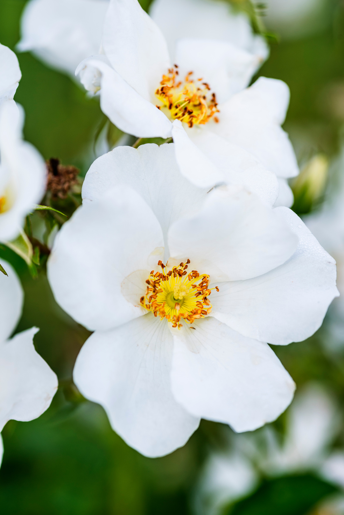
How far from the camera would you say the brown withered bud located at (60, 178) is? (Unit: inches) Roughly 7.8 inches from the viewpoint.
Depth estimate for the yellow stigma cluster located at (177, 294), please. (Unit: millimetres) Its depth is about 196 millimetres.
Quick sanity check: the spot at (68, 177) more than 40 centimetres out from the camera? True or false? false
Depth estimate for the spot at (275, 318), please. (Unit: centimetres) Its depth is about 18.5 centimetres.
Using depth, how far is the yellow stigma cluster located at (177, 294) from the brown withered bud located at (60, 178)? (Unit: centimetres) The distance is about 4.4 centimetres.
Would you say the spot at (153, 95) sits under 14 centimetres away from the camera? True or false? false
